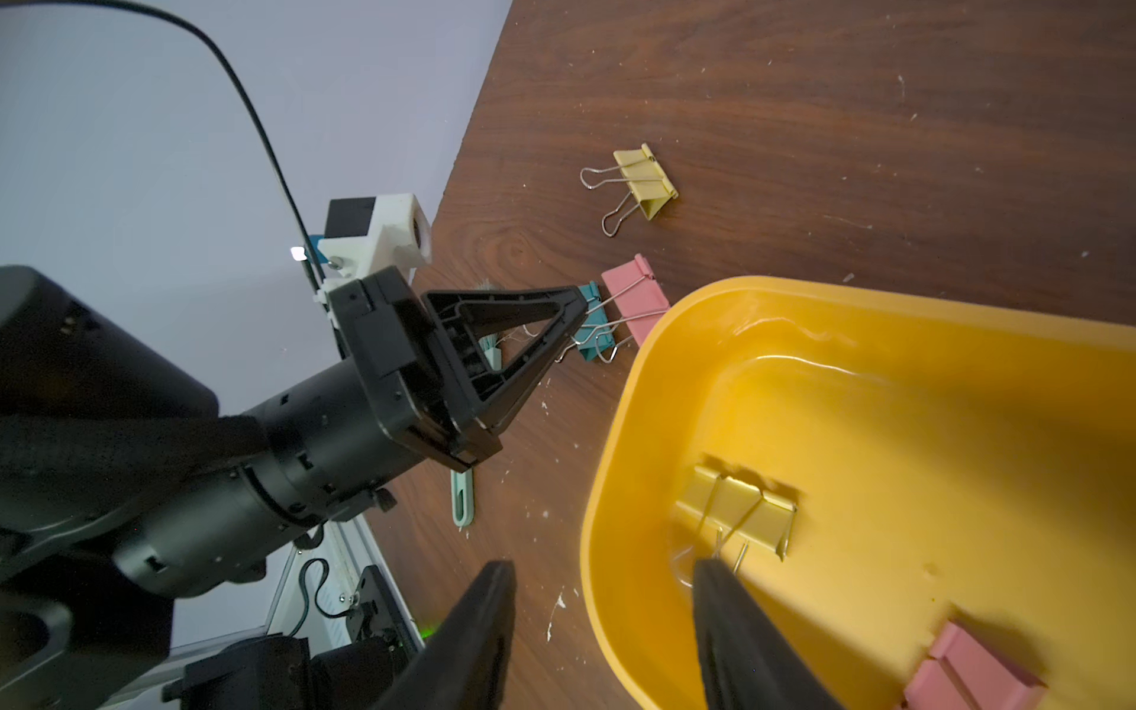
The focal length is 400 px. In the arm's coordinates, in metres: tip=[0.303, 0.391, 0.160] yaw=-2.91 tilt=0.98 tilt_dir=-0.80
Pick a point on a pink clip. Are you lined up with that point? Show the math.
Pink clip: at (972, 676)
Going straight down, the gripper lands at: (754, 544)
Offset right in the picture ≈ 0.072 m
Offset up in the picture ≈ -0.035 m
Picture right, in the arm's axes = (cos(yaw), sin(yaw)) = (cos(-2.91), sin(-2.91)) = (-0.973, -0.230)
Picture up, in the arm's axes = (-sin(yaw), cos(yaw)) = (0.230, -0.973)
Move = offset right × picture right + offset up × picture up = 0.072 × (-0.973, -0.230) + (-0.035) × (0.230, -0.973) = (-0.078, 0.017) m
Target = tip + move = (0.303, 0.391) + (-0.078, 0.017) = (0.225, 0.408) m
Length of the move = √((-0.078)² + 0.017²) = 0.080 m
Lined up (within 0.02 m)? 0.080 ≥ 0.02, so no
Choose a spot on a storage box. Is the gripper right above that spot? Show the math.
Storage box: at (615, 429)
Going straight down, the gripper lands at: (754, 544)
Offset right in the picture ≈ -0.039 m
Offset up in the picture ≈ 0.048 m
Picture right, in the arm's axes = (cos(yaw), sin(yaw)) = (cos(-2.91), sin(-2.91)) = (-0.973, -0.230)
Picture up, in the arm's axes = (-sin(yaw), cos(yaw)) = (0.230, -0.973)
Move = offset right × picture right + offset up × picture up = -0.039 × (-0.973, -0.230) + 0.048 × (0.230, -0.973) = (0.049, -0.038) m
Target = tip + move = (0.303, 0.391) + (0.049, -0.038) = (0.352, 0.353) m
Length of the move = √(0.049² + (-0.038)²) = 0.062 m
Lined up (within 0.02 m)? 0.062 ≥ 0.02, so no
